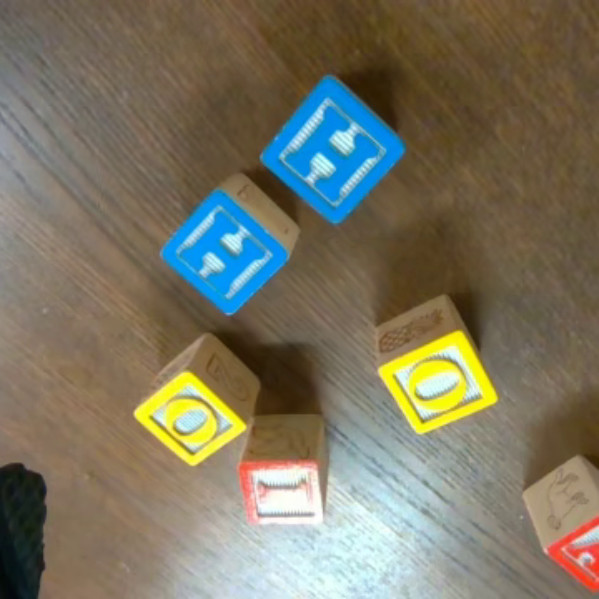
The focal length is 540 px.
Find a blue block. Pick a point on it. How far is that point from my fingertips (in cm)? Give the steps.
Where the fingertips would meet: pixel (304, 491), depth ≈ 9.5 cm
Blue block: pixel (222, 252), depth ≈ 16.6 cm
Forward = object depth - fingertip depth = 16.6 - 9.5 = 7.1 cm
Right of the fingertips ≈ -2.6 cm
Down from the fingertips ≈ -4.9 cm
Total distance = √(forward² + right² + down²) = √(7.1² + (-2.6)² + (-4.9)²) = 9.0 cm
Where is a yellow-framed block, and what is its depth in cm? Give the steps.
Position in the image: (451, 408)
Edges: (397, 403), (481, 363)
Size in pixels = √((481 - 397)² + (403 - 363)²) = 93 px
Real size ≈ 3.0 cm
Depth = focal length · real size / size in pixels = 540 · 3.0 / 93 = 17.4 cm
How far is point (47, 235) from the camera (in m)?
0.203
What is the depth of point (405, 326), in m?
0.191
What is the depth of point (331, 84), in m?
0.145
